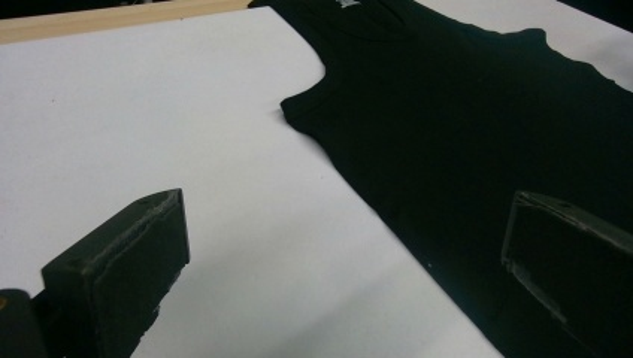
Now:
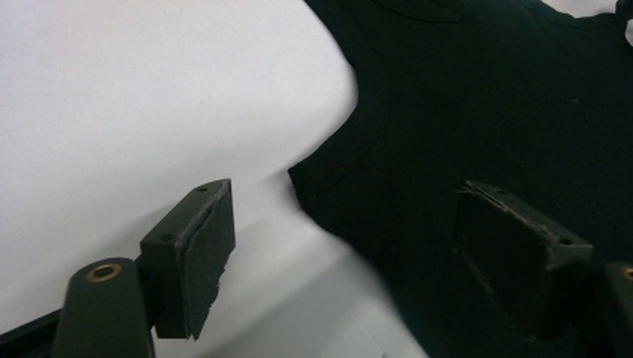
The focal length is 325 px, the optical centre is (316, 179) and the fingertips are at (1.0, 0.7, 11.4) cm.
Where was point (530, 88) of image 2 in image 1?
[447, 74]
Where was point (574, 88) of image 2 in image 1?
[483, 74]
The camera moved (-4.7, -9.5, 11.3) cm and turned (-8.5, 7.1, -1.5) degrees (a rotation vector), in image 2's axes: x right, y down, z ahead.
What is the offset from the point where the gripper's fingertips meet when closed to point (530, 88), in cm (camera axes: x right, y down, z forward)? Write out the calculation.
Same point in image 1: (447, 74)
Lens distortion: small
Corrected for the turn = (447, 74) rotated by (8.5, -7.1, 1.5) degrees = (412, 27)
Disparity in x = 412 − 530 = -118 px
Pixels from centre = 412 − 316 = 96 px
Depth = (focal length × move right − pixels from centre × move ahead) ÷ disparity = (325 × (-4.7) − 96 × 11.3) ÷ (-118) = (-1527.5 − 1084.8) ÷ (-118) = -2612.3 ÷ (-118) = 22.1 cm
Right of the camera = (x − centre x) × depth ÷ focal length = (530 − 316) × 22.1 ÷ 325 = 14.6 cm
Down from the camera = (y − centre y) × depth ÷ focal length = (88 − 179) × 22.1 ÷ 325 = -6.2 cm
From the fingertips = (right, down, depth) − fingertips = (14.6, -6.2, 22.1) − (1.0, 0.7, 11.4) = (13.6, -6.9, 10.7) cm
Between the fingers? no
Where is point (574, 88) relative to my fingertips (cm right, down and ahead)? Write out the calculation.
Same point in image 1: (483, 74)
Lens distortion: small
Corrected for the turn = (483, 74) rotated by (8.5, -7.1, 1.5) degrees = (446, 29)
Disparity in x = 446 − 574 = -128 px
Pixels from centre = 446 − 316 = 130 px
Depth = (focal length × move right − pixels from centre × move ahead) ÷ disparity = (325 × (-4.7) − 130 × 11.3) ÷ (-128) = (-1527.5 − 1469) ÷ (-128) = -2996.5 ÷ (-128) = 23.4 cm
Right of the camera = (x − centre x) × depth ÷ focal length = (574 − 316) × 23.4 ÷ 325 = 18.6 cm
Down from the camera = (y − centre y) × depth ÷ focal length = (88 − 179) × 23.4 ÷ 325 = -6.6 cm
From the fingertips = (right, down, depth) − fingertips = (18.6, -6.6, 23.4) − (1.0, 0.7, 11.4) = (17.6, -7.3, 12.0) cm
Between the fingers? no
